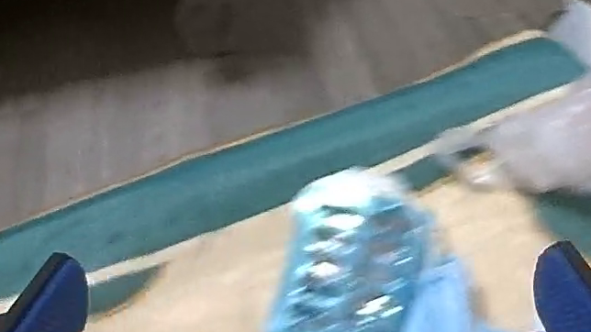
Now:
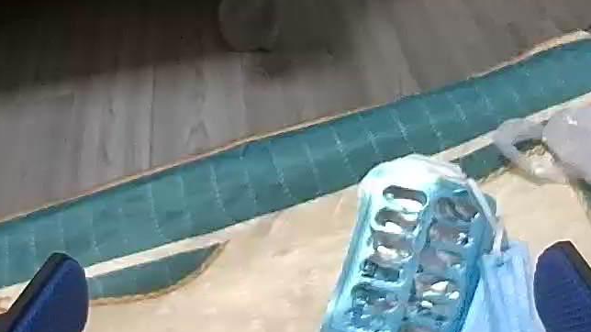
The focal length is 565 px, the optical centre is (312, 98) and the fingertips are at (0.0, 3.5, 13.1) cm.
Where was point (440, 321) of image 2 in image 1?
out of view
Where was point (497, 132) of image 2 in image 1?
[437, 142]
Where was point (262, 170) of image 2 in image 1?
[207, 186]
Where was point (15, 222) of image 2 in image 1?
out of view
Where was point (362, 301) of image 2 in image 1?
[300, 319]
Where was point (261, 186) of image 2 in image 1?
[204, 204]
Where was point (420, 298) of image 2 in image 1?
[358, 315]
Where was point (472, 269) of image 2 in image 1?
[410, 284]
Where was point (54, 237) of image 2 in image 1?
[5, 261]
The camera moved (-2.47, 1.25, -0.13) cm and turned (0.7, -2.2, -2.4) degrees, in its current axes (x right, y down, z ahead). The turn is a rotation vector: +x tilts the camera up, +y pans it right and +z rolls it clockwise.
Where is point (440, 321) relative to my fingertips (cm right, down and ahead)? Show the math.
Same point in image 1: out of view, so can't triangulate
Depth by eye ≈ 25.1 cm
Right of the camera ≈ 6.1 cm
Down from the camera ≈ 10.7 cm
Offset = (right, down, depth) - fingertips = (6.1, 10.7, 25.1) - (0.0, 3.5, 13.1) = (6.1, 7.2, 12.0) cm
Between the fingers? no
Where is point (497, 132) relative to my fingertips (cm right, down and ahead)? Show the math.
Same point in image 1: (437, 142)
Lens distortion: too large to triangulate
Depth by eye ≈ 31.3 cm
Right of the camera ≈ 10.7 cm
Down from the camera ≈ 1.9 cm
Offset = (right, down, depth) - fingertips = (10.7, 1.9, 31.3) - (0.0, 3.5, 13.1) = (10.7, -1.6, 18.2) cm
Between the fingers? no
